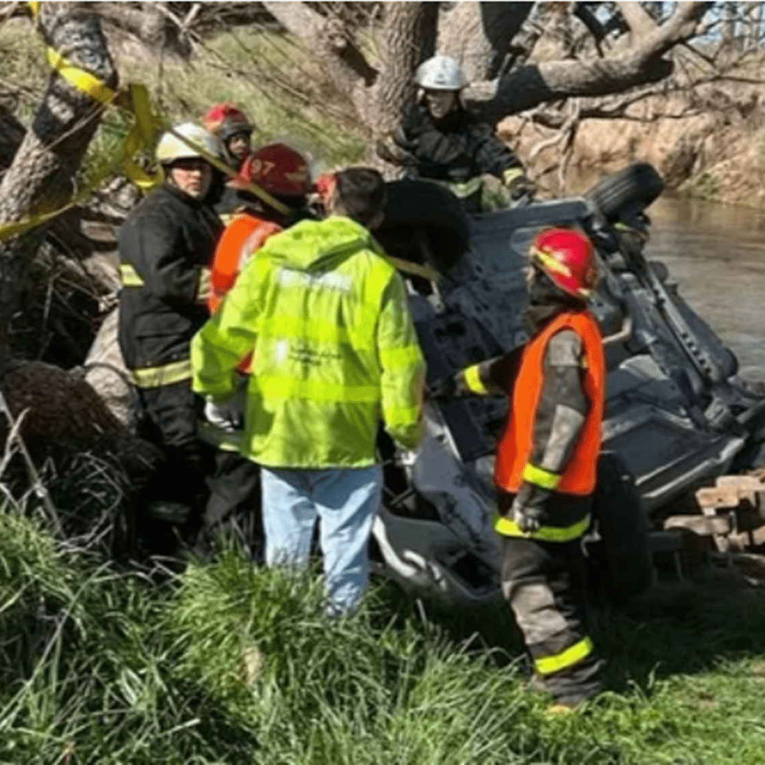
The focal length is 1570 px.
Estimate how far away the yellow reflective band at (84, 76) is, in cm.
527.0
